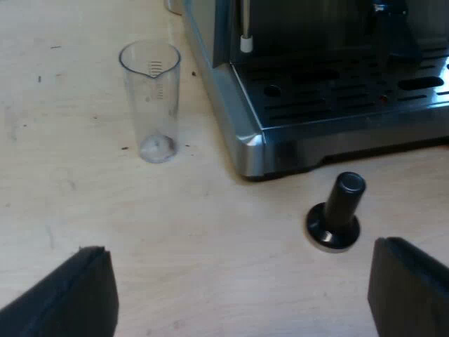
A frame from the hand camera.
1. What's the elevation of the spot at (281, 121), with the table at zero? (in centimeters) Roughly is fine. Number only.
6
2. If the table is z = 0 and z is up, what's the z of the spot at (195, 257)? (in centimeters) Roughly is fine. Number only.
0
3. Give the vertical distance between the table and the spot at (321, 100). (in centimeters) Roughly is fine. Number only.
6
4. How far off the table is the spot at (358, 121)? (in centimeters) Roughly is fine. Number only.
5
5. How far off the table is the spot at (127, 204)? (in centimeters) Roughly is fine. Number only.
0
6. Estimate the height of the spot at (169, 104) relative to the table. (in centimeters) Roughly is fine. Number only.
7
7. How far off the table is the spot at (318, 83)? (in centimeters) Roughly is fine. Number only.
6
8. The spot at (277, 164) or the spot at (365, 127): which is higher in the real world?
spot at (365, 127)
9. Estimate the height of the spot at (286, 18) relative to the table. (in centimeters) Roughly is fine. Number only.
11
